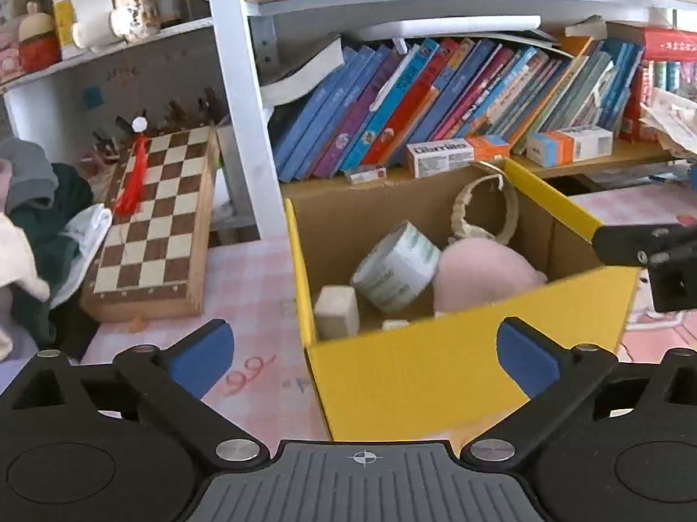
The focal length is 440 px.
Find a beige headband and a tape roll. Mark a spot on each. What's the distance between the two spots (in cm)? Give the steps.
Beige headband: at (484, 203), depth ~ 45.9 cm
Tape roll: at (394, 267), depth ~ 37.6 cm
Difference across the image ~ 11.9 cm
Depth difference = 45.9 - 37.6 = 8.3 cm
Distance = sqrt(difference across the image**2 + depth difference**2) = sqrt(11.9**2 + 8.3**2) = 14.5 cm
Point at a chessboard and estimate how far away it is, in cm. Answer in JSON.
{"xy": [156, 224], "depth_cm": 47.5}
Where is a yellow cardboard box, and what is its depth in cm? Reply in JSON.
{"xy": [458, 369], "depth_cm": 26.1}
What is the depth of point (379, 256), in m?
0.45
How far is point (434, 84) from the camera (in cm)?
61.4
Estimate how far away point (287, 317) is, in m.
0.44
